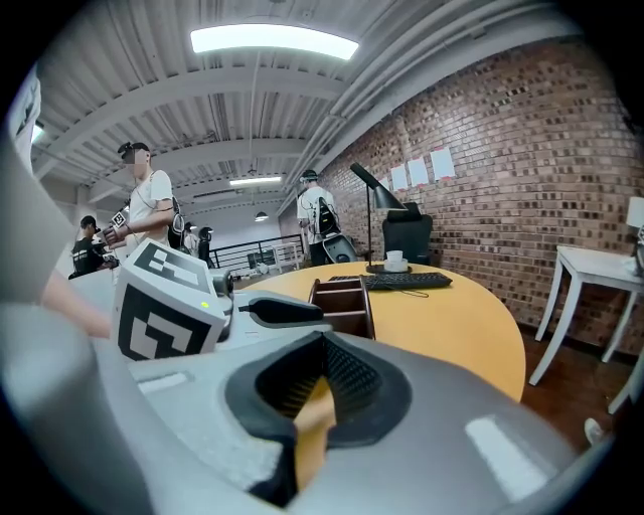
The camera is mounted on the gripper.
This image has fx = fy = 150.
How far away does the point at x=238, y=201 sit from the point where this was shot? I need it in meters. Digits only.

4.197

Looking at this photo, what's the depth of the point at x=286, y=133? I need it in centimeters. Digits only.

250.4

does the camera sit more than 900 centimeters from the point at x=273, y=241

No.

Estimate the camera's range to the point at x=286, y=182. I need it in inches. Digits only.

164.2

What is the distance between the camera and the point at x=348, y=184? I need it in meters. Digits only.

2.628

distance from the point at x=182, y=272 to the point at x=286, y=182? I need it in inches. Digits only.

186.5

